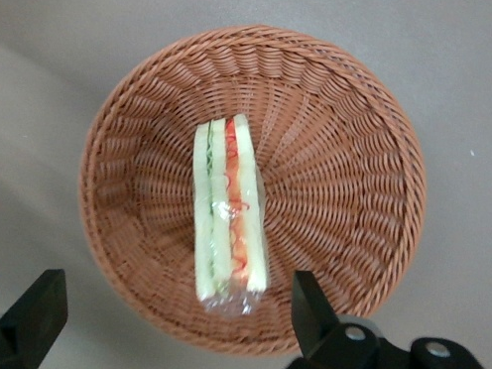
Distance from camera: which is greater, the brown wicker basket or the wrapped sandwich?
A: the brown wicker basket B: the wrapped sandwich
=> A
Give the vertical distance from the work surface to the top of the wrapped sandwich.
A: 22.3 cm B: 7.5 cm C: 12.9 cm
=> C
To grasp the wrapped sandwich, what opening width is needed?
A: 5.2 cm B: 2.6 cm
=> A
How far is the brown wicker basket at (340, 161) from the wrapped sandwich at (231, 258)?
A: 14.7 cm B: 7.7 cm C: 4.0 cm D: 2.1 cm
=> A
